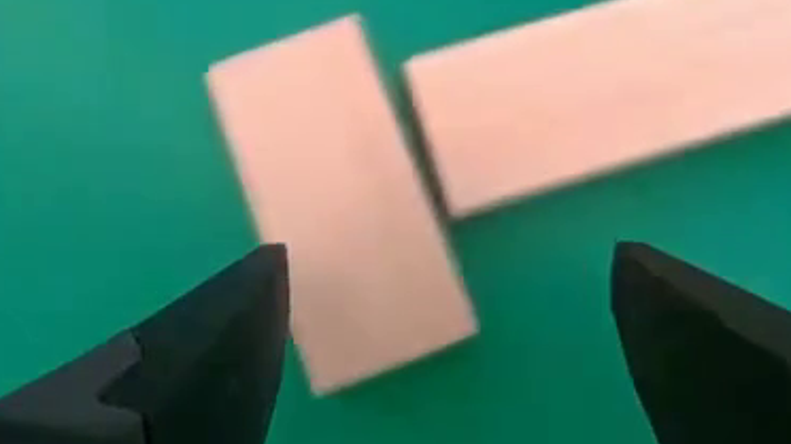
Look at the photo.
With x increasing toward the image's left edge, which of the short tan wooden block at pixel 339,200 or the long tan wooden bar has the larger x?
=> The short tan wooden block.
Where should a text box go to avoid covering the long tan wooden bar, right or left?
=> Left.
